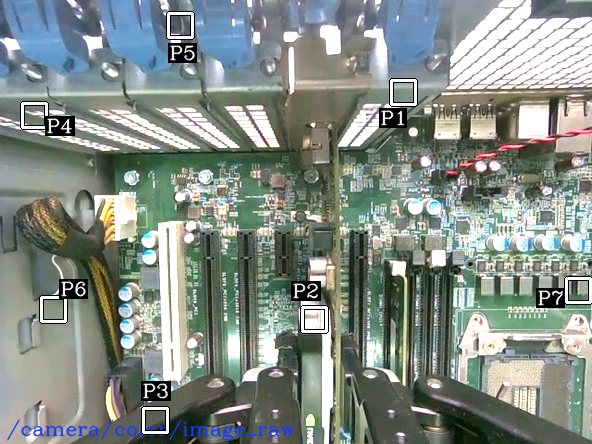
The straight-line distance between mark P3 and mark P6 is 11.5 centimetres.
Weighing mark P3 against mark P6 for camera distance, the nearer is mark P3.
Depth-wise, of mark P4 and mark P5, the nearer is mark P5.
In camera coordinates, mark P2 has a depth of 13.2 centimetres.
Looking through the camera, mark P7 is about 19.5 centimetres away.
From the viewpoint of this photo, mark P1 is 9.5 centimetres away.
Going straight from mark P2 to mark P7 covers 15.9 centimetres.
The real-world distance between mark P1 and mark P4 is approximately 11.0 centimetres.
